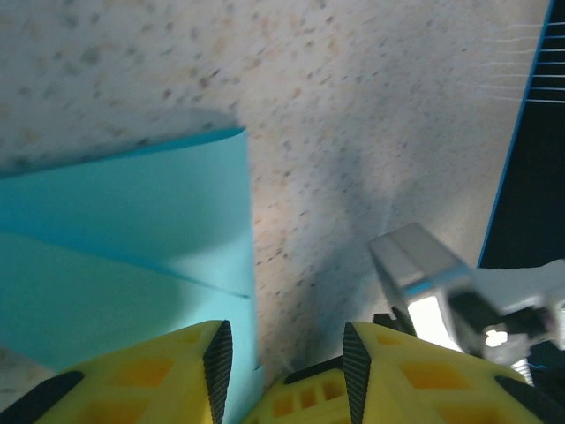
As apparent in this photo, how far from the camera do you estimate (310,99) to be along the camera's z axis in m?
0.13

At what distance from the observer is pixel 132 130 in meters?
0.08

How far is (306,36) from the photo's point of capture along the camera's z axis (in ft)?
0.40

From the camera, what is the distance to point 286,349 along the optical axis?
16.5 cm

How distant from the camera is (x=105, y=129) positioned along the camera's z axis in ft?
0.26

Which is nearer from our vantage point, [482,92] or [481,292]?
[481,292]

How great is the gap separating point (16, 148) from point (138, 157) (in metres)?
0.02

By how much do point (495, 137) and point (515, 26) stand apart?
12.1 centimetres

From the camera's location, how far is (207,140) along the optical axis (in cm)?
10.0

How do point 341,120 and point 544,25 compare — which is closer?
point 341,120

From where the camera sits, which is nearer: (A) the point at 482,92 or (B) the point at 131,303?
(B) the point at 131,303

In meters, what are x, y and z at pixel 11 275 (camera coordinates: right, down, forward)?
(-0.056, 0.013, 0.070)

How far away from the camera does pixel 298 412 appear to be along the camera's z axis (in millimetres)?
145

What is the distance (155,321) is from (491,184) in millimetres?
492

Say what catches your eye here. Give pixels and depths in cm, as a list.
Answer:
- paper [133, 238]: 8.9 cm

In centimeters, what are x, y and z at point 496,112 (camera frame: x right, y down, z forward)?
(24.0, -11.1, 38.2)

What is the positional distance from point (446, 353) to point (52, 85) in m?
0.10

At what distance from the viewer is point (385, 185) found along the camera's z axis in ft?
0.66
